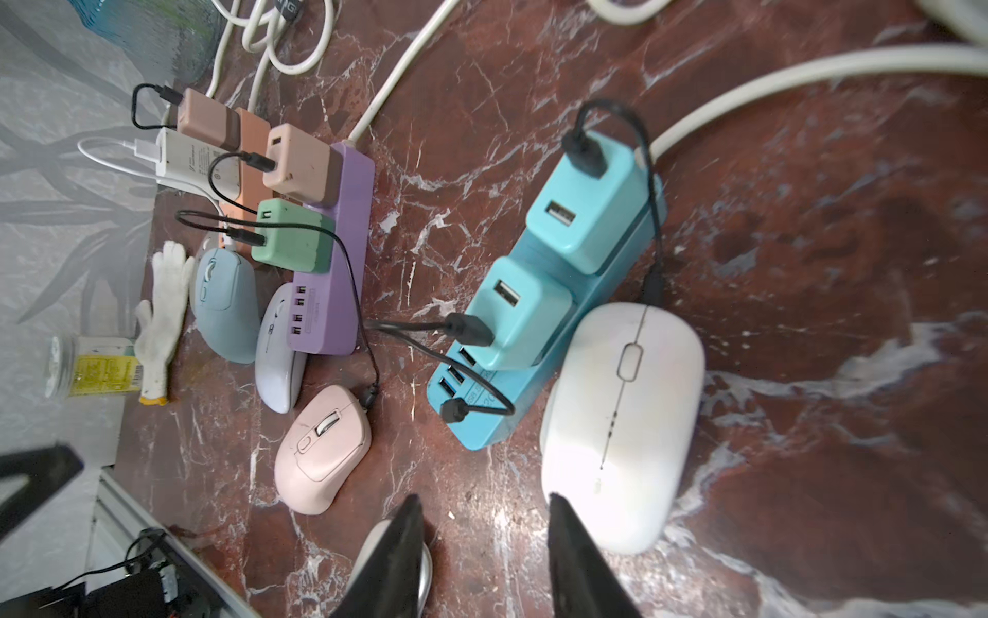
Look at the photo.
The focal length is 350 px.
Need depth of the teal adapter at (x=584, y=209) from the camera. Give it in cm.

about 12.6cm

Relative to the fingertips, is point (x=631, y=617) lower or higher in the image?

lower

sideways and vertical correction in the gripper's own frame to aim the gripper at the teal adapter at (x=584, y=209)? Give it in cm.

right by 3.6cm; up by 6.2cm

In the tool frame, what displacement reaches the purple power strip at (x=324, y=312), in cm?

left by 12.3cm; down by 3.2cm; forward by 17.5cm

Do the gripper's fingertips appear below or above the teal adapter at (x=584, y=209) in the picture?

below

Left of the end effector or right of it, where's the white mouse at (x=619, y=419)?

right

